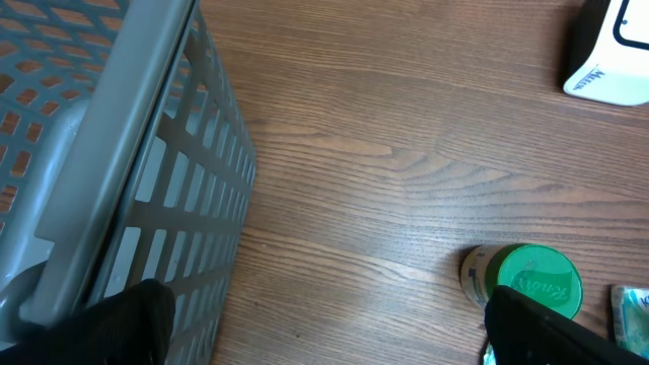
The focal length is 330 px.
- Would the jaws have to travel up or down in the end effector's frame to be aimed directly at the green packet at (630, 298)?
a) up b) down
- b)
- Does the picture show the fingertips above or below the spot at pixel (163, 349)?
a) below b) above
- b)
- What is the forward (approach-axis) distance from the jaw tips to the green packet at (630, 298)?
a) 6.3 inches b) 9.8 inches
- a)
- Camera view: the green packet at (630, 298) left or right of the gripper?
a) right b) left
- a)
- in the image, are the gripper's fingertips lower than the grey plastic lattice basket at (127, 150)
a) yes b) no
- a)
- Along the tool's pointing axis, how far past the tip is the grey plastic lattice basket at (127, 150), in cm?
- 0.9 centimetres.
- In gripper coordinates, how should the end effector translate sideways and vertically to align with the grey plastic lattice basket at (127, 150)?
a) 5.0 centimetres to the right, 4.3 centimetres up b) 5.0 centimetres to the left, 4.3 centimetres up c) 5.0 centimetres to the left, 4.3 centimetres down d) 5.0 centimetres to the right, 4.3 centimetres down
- b)
